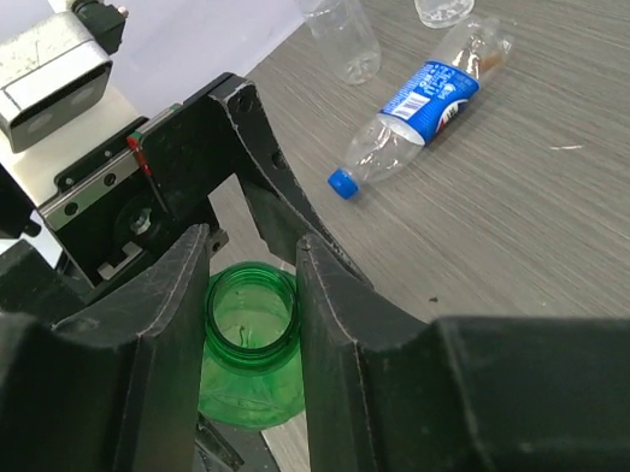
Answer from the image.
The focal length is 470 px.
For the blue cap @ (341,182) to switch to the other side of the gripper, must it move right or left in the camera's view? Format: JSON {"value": "left"}
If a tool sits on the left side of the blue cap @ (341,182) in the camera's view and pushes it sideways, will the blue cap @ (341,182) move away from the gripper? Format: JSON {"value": "yes"}
